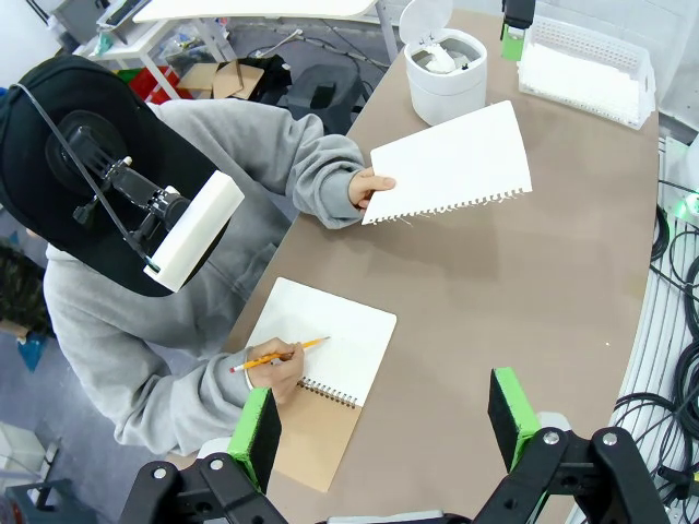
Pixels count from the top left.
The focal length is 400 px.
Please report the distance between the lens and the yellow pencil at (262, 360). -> 50.7 cm
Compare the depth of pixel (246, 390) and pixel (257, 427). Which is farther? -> Pixel (246, 390)
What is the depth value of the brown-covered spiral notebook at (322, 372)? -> 56.4 cm
